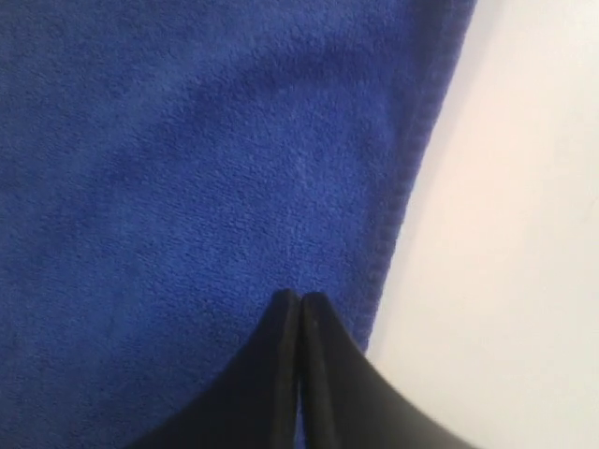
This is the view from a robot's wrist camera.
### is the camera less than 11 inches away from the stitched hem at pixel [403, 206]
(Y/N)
Y

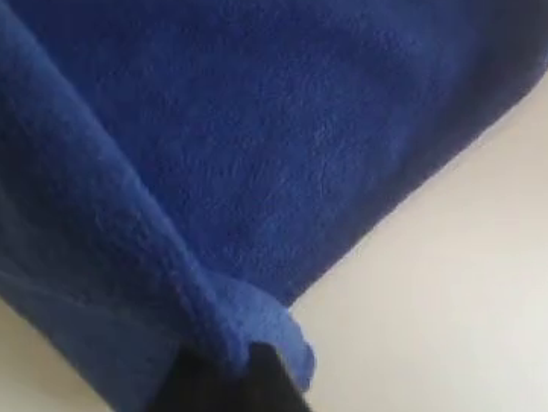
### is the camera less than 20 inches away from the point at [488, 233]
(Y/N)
Y

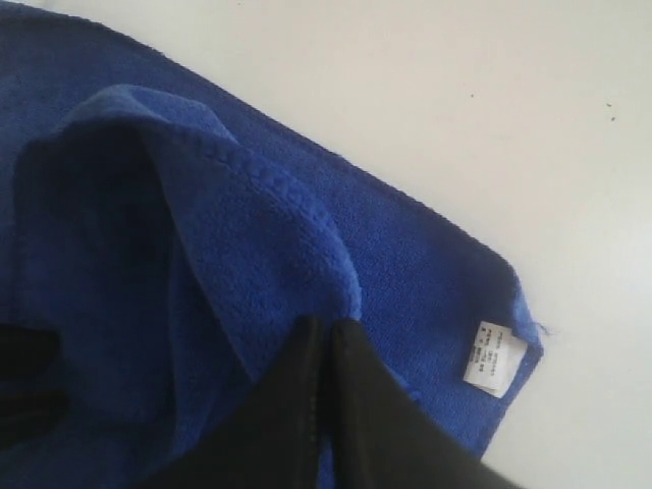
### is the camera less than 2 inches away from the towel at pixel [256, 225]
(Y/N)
N

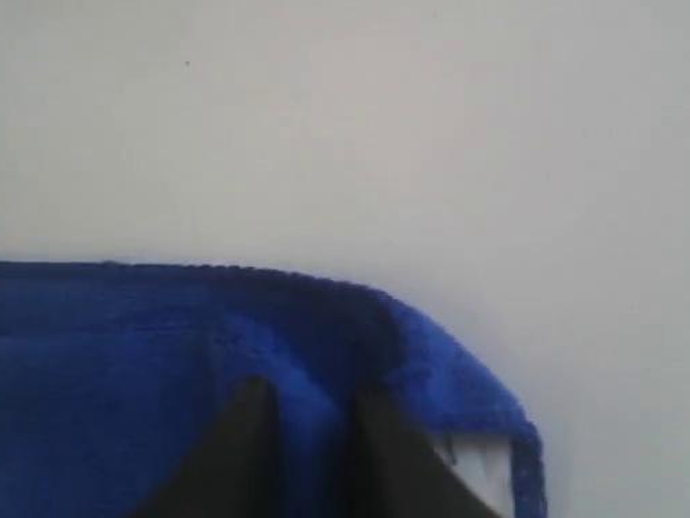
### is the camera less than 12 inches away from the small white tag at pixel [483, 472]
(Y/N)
Y

